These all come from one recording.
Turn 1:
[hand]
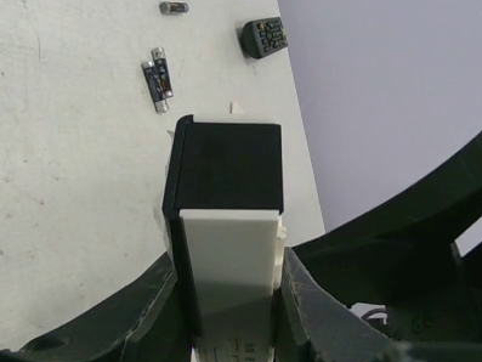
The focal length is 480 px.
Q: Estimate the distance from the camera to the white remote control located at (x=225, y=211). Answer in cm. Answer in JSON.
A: {"estimate_cm": 8.8}
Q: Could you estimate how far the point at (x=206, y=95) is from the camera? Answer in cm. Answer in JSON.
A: {"estimate_cm": 49.1}
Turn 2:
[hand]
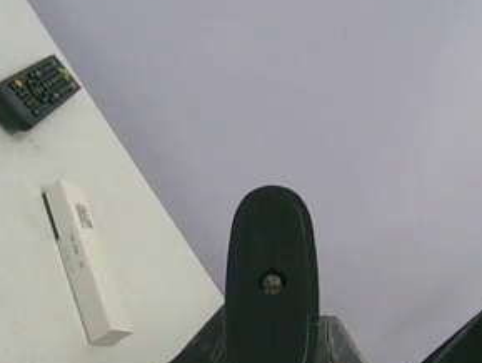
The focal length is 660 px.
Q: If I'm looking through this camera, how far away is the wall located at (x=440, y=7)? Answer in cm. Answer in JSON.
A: {"estimate_cm": 75.7}
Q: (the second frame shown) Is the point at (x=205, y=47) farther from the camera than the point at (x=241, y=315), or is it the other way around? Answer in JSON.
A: {"estimate": "point at (x=205, y=47)"}
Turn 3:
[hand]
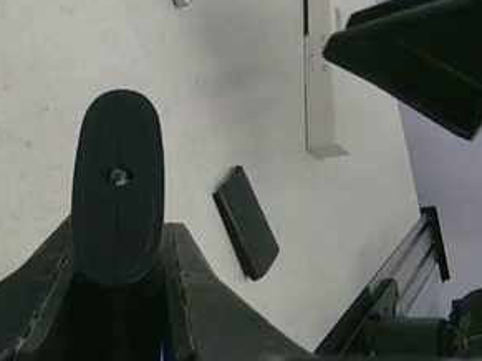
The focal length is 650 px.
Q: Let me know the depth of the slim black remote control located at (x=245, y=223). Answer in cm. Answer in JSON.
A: {"estimate_cm": 40.3}
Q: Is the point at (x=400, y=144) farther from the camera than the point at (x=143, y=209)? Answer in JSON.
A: {"estimate": true}
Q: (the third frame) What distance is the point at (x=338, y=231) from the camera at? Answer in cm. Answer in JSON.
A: {"estimate_cm": 55.9}
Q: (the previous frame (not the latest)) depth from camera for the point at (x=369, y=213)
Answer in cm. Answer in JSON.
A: {"estimate_cm": 80.3}
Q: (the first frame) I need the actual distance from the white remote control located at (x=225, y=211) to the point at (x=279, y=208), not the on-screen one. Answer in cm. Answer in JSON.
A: {"estimate_cm": 1.0}
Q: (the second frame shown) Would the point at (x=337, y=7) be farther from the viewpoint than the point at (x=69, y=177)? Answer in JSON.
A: {"estimate": true}
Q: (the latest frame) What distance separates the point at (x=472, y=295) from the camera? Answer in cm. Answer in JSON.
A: {"estimate_cm": 52.8}
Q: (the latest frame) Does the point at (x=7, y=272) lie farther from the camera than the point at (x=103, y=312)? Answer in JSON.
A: {"estimate": true}
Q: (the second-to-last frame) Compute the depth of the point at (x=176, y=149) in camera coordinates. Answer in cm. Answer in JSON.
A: {"estimate_cm": 83.9}
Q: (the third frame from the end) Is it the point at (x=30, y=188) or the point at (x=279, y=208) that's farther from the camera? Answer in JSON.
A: {"estimate": "point at (x=30, y=188)"}
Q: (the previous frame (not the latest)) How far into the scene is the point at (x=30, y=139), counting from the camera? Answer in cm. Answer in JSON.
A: {"estimate_cm": 64.2}
